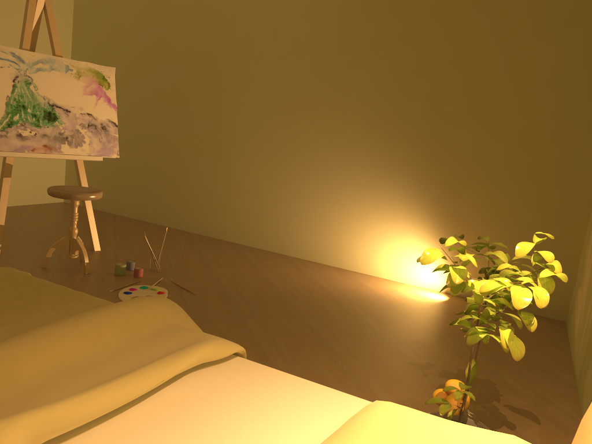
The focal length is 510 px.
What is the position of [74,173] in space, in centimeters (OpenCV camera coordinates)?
(-249, -55, 577)

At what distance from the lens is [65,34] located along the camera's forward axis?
18.0 ft

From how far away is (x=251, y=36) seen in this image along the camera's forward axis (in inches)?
183

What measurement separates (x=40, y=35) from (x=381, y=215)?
12.9 ft

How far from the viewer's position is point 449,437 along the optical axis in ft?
3.33

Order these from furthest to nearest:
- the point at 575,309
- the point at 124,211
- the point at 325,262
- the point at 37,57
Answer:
the point at 124,211, the point at 325,262, the point at 37,57, the point at 575,309

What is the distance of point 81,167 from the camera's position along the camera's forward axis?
3.94 metres

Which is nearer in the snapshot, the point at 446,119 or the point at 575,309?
the point at 575,309

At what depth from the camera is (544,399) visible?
2496 mm

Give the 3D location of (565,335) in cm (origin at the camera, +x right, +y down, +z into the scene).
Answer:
(183, 77, 349)

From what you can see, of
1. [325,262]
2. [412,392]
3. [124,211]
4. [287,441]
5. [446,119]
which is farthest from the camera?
[124,211]

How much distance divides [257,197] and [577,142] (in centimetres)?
265

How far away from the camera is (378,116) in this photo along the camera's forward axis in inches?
167

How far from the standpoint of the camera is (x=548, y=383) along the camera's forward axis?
2.69m

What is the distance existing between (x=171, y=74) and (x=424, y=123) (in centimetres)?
254

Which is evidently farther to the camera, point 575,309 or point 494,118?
point 494,118

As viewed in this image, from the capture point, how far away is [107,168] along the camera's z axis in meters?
5.55

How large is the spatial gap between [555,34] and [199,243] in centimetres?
332

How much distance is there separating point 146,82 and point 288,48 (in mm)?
1619

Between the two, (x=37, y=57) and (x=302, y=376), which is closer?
(x=302, y=376)

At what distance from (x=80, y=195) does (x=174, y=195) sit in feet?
6.14

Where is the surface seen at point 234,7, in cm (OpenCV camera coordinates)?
(-56, -196, 470)

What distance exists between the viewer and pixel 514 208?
3.87 m
